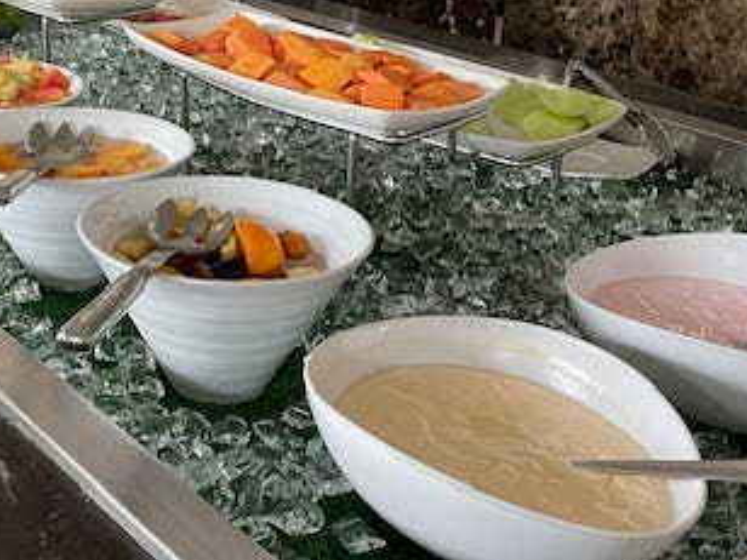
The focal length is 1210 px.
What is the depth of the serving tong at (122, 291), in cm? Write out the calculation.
Edges: (56, 341), (225, 212)
Physical size: about 14.3 cm
Apparent size = sqrt((225 - 56)^2 + (341 - 212)^2) = 213 px
Depth = focal length * physical size / apparent size = 1210 * 14.3 / 213 = 81.2 cm
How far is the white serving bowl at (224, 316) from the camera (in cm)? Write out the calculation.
Edges: (78, 236), (374, 236)
Physical size: about 19.7 cm
Apparent size = 374 - 78 = 296 px
Depth = focal length * physical size / apparent size = 1210 * 19.7 / 296 = 80.5 cm
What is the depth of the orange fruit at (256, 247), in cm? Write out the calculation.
Edges: (249, 218), (267, 278)
Physical size: about 4.3 cm
Apparent size = sqrt((267 - 249)^2 + (278 - 218)^2) = 63 px
Depth = focal length * physical size / apparent size = 1210 * 4.3 / 63 = 82.6 cm
